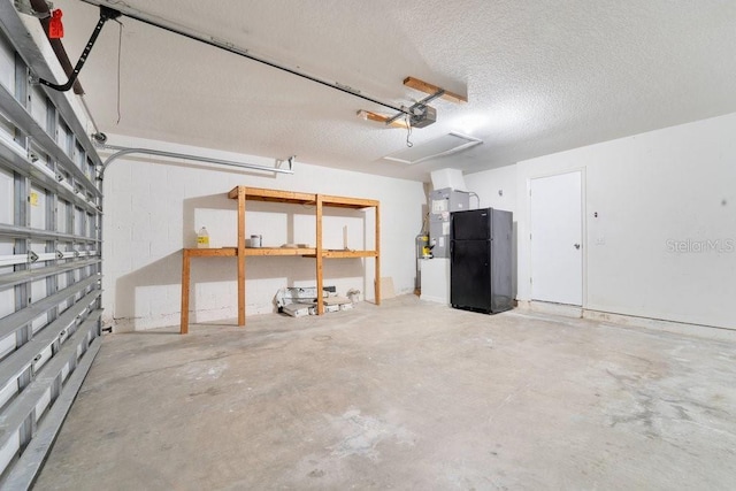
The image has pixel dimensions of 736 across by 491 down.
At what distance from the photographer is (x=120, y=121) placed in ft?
10.2

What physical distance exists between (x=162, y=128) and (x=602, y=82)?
4327mm

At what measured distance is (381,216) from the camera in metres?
5.70

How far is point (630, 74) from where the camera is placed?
2.34m

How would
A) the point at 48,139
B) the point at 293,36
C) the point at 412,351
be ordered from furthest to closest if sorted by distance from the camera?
the point at 412,351
the point at 293,36
the point at 48,139

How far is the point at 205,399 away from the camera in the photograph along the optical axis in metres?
1.87

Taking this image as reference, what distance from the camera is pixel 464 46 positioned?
2008mm

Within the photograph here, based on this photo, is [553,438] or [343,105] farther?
[343,105]

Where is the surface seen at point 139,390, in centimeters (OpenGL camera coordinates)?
(-154, -98, -199)

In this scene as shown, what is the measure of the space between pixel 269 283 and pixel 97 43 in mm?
3132

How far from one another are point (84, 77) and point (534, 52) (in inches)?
135

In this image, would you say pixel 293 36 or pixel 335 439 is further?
pixel 293 36

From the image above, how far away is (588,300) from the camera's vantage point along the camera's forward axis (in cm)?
402

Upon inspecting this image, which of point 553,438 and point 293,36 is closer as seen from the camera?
point 553,438

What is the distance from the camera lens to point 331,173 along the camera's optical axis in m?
5.07

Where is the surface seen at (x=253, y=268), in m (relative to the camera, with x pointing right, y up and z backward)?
(-1.67, -0.33, -4.29)

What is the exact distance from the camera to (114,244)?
11.3 ft

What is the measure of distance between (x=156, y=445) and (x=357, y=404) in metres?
1.03

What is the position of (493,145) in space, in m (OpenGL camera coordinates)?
(1.71, 1.36, -4.01)

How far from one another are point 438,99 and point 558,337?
2740mm

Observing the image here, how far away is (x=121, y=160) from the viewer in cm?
349

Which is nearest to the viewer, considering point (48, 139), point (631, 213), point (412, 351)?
point (48, 139)

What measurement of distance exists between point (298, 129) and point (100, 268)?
255cm
